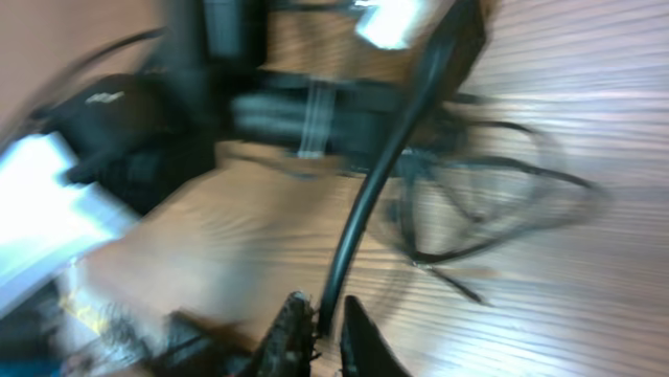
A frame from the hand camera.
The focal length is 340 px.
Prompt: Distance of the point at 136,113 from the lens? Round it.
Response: 19 cm

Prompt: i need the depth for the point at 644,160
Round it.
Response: 26 cm

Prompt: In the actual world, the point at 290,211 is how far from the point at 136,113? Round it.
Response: 28 cm

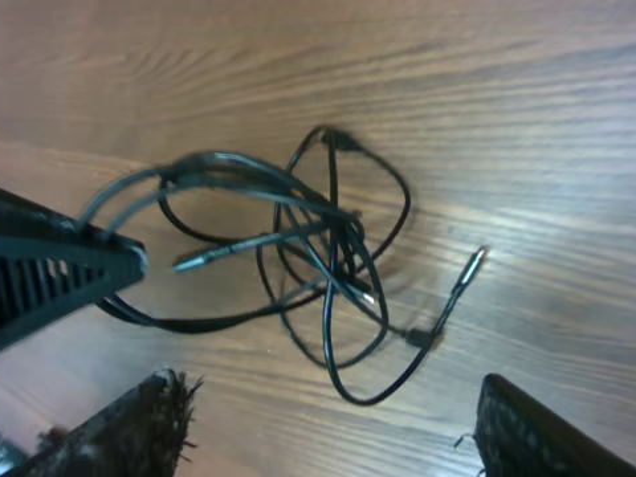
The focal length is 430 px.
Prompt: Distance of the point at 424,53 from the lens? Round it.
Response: 33 cm

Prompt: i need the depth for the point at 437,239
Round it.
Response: 33 cm

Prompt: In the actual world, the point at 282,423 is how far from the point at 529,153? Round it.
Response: 31 cm

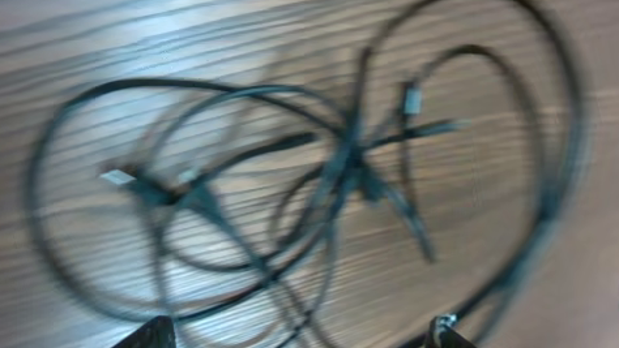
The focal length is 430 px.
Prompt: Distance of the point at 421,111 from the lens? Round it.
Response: 32 cm

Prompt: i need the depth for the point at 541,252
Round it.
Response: 43 cm

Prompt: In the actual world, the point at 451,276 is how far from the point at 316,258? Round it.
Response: 14 cm

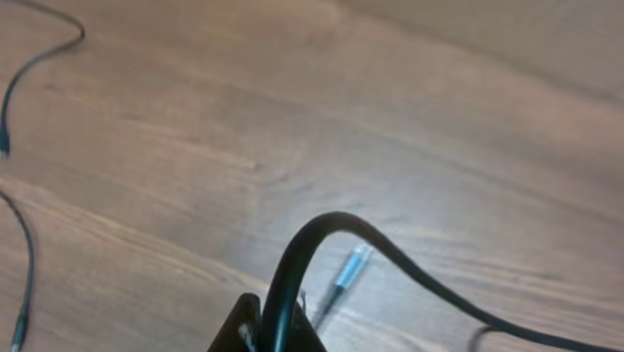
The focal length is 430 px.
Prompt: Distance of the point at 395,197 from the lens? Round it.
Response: 52 cm

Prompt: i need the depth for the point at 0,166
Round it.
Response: 45 cm

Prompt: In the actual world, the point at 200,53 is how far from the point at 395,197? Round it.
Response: 30 cm

